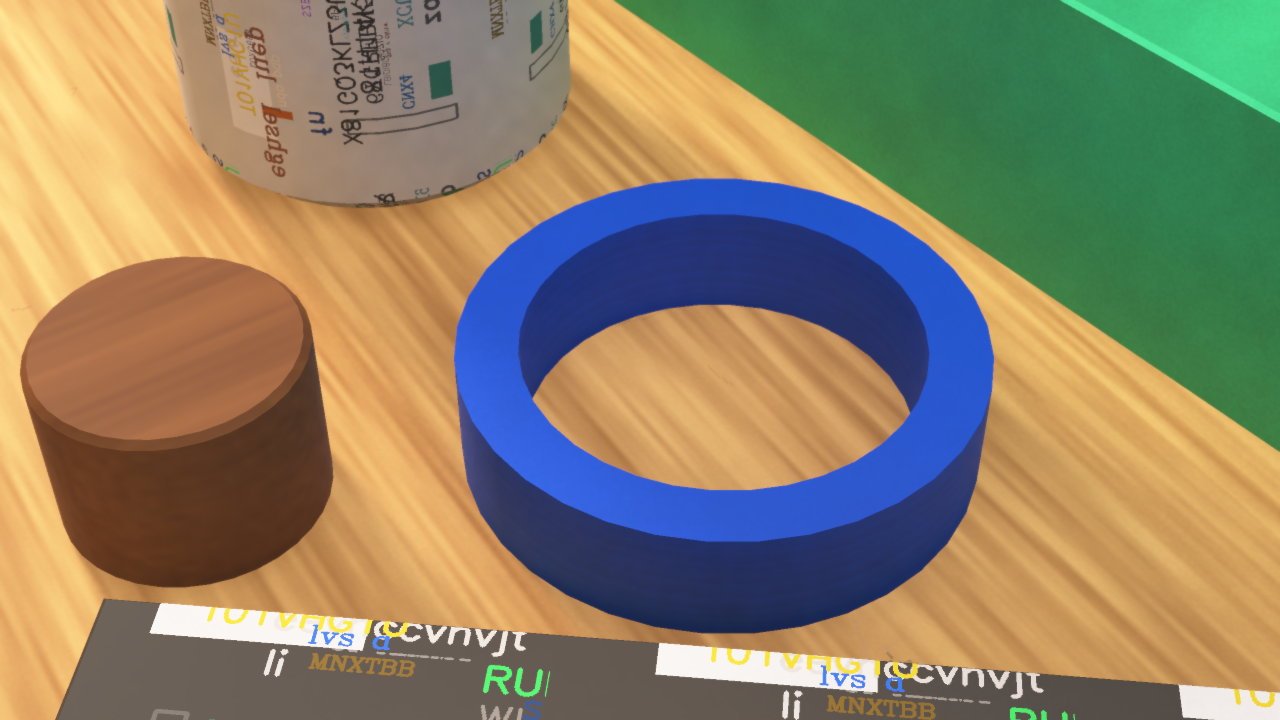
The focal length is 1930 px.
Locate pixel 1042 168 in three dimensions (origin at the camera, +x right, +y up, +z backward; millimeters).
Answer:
(81, 39, -387)

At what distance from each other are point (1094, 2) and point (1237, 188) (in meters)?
0.145

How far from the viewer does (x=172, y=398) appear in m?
0.327

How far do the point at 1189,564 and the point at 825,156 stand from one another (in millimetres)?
136

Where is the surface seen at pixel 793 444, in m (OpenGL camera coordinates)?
(0.030, -0.016, -0.371)

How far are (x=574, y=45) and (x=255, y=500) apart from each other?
17.8 cm

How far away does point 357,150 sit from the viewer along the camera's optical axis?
0.407 meters

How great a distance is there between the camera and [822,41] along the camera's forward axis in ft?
1.399

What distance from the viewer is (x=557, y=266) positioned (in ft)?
1.223

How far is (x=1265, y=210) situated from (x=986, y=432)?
0.067 m

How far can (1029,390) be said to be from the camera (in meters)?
0.382

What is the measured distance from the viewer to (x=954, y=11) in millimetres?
388

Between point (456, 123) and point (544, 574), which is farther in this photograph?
point (456, 123)

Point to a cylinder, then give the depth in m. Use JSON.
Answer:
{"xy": [180, 420], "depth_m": 0.323}

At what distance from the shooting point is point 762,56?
447mm

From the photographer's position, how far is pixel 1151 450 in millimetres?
370

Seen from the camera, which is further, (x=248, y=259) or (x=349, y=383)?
(x=248, y=259)

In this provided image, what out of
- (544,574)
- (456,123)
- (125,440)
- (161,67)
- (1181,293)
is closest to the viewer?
(125,440)
